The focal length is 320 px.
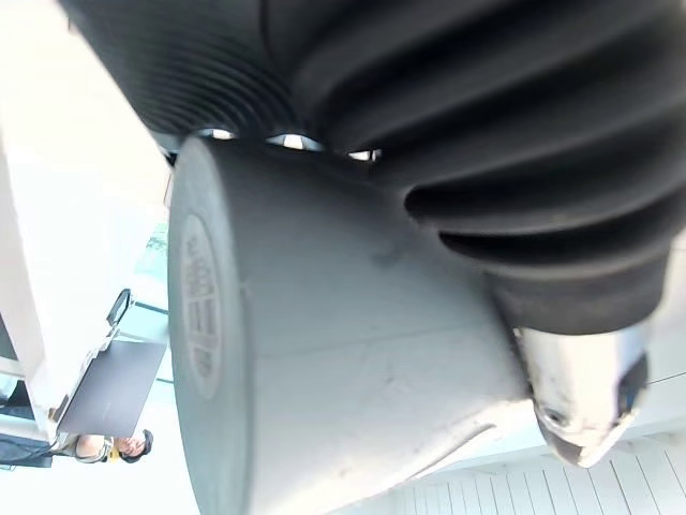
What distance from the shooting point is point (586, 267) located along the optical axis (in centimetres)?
5.6

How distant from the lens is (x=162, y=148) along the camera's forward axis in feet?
0.271

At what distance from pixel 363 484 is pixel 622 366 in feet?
0.199

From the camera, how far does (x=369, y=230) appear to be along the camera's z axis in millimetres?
65

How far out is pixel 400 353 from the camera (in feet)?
0.218

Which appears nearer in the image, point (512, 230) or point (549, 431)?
point (512, 230)

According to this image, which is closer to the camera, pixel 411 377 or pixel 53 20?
pixel 411 377

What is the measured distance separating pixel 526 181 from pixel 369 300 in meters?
0.034

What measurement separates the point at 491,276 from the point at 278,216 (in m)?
0.047

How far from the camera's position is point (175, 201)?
0.084 metres

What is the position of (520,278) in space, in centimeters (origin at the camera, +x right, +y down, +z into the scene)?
(3.3, 0.2, 6.4)

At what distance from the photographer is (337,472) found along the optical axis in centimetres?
6.1

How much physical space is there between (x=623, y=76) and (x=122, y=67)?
83 mm

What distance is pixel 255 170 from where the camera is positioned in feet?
0.211

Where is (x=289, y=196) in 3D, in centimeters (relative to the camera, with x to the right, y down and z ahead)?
(-1.2, -1.4, 6.3)

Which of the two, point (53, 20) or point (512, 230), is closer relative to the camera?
point (512, 230)

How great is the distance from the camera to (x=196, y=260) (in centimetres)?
7.3

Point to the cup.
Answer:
(321,365)
